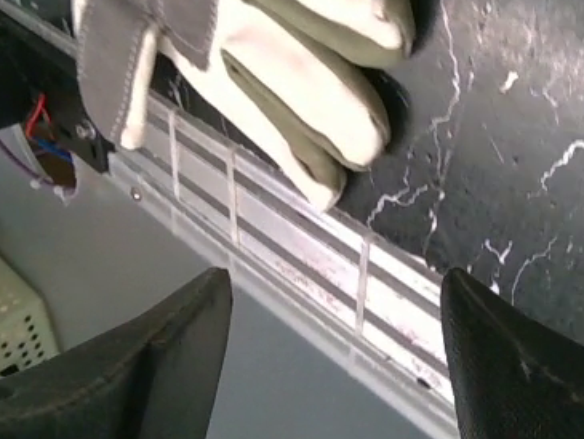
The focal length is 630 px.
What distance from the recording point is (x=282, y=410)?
40.9 cm

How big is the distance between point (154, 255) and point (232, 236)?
109 millimetres

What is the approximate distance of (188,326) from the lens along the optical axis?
110 millimetres

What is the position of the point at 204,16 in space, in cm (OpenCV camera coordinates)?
(-3.8, -8.8, 27.2)

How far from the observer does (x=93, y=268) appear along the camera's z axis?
0.56 meters

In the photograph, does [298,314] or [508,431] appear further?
[298,314]

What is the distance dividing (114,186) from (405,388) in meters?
0.25

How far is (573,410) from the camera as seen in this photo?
0.07m

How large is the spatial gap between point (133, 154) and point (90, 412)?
351 millimetres

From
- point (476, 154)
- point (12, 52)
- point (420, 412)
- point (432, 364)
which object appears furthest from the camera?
point (12, 52)

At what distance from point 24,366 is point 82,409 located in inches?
28.74

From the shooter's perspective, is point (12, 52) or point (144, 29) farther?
point (12, 52)

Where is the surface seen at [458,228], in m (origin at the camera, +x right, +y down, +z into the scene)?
(0.063, 0.003, 0.233)

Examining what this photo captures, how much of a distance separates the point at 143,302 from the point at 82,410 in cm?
45.0

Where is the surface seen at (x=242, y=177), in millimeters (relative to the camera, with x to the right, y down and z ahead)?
(-25, -22, 326)

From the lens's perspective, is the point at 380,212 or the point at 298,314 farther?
the point at 298,314

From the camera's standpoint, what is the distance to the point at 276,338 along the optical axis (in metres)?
0.37

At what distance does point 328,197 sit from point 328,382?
0.435 ft

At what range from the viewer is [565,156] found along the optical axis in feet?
0.61

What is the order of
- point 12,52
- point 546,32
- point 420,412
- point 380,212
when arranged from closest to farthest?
point 546,32 → point 380,212 → point 420,412 → point 12,52

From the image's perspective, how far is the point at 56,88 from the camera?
42.0cm

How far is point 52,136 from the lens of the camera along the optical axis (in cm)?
46.4

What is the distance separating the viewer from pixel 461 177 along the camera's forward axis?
8.68 inches
